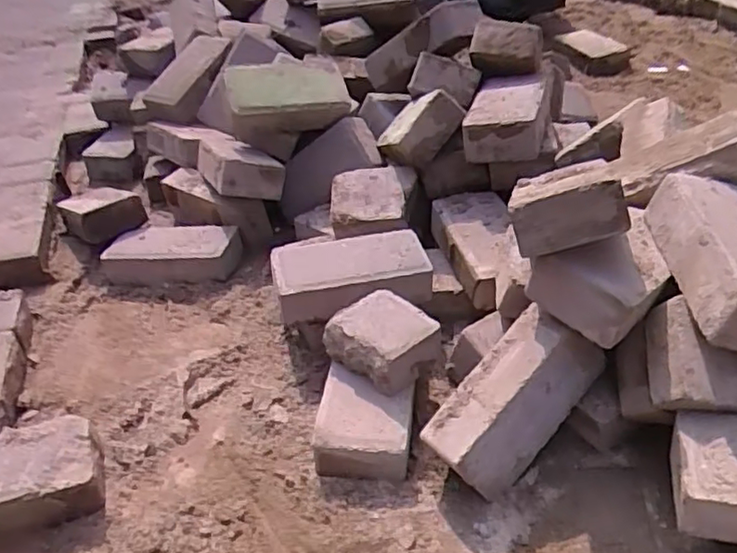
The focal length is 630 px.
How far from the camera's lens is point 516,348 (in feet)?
2.224

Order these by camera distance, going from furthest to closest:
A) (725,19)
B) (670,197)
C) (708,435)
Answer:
(725,19) → (670,197) → (708,435)

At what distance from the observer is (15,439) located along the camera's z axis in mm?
692

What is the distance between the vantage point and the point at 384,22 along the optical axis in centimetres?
133.9

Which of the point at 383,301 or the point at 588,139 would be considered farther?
the point at 588,139

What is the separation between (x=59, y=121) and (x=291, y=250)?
0.909 meters

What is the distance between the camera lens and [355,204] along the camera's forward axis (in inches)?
38.47

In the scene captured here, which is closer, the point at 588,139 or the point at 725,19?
the point at 588,139

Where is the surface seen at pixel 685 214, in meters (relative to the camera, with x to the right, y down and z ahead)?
(0.321, -0.062, 0.638)

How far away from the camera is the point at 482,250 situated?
875 mm

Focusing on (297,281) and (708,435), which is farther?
(297,281)

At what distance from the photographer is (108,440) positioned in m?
0.757

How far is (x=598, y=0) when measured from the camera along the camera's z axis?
1.878 m

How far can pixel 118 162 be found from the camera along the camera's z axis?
1.348m

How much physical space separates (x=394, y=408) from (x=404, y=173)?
0.412 meters

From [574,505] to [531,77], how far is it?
62.1 cm

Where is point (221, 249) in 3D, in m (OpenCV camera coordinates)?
(-0.236, -0.044, 1.010)

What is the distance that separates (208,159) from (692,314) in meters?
0.800

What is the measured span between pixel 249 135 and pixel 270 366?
1.439 feet

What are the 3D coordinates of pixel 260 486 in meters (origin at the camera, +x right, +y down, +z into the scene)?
(-0.122, 0.238, 0.714)

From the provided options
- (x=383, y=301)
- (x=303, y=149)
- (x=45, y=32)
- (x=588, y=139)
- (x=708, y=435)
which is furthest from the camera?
(x=45, y=32)

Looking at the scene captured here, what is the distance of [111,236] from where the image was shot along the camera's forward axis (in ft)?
3.528

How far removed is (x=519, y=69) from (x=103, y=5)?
82.47 inches
